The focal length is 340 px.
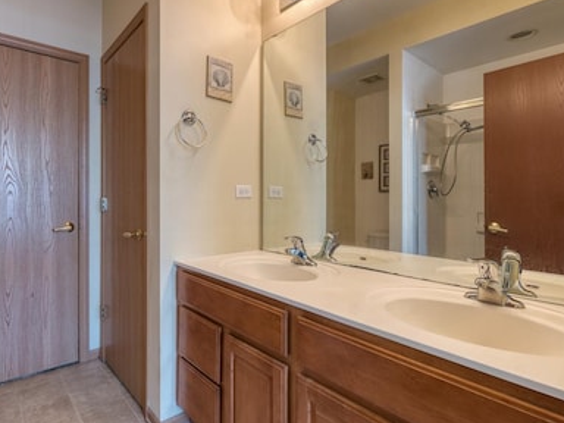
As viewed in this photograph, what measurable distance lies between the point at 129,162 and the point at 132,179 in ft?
0.38

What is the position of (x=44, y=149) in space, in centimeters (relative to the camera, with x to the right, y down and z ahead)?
(-154, -41, 203)

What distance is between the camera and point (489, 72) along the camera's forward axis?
1.22 m

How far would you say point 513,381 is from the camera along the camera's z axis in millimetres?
669

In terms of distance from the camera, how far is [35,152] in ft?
6.55

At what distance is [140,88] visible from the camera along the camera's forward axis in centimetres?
173

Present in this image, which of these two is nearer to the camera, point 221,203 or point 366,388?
point 366,388

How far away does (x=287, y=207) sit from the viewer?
1.97m

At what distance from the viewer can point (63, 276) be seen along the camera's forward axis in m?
2.15

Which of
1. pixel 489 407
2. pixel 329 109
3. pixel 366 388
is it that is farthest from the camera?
pixel 329 109

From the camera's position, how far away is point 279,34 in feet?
6.25

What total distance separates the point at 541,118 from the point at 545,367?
82 centimetres

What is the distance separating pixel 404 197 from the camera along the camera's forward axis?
4.86ft

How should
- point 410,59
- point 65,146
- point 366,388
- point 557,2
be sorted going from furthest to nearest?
point 65,146 → point 410,59 → point 557,2 → point 366,388

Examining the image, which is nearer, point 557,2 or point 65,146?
point 557,2

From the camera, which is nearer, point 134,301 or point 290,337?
point 290,337

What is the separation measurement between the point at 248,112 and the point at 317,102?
0.40m

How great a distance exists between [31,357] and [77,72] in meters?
1.89

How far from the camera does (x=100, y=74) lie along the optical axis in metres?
2.25

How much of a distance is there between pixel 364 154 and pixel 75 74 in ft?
6.49

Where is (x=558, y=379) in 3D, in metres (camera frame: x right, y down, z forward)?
(0.47, 0.29, 0.65)

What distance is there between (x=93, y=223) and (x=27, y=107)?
846 millimetres

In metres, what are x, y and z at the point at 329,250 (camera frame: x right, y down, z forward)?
(0.22, 0.19, 1.72)
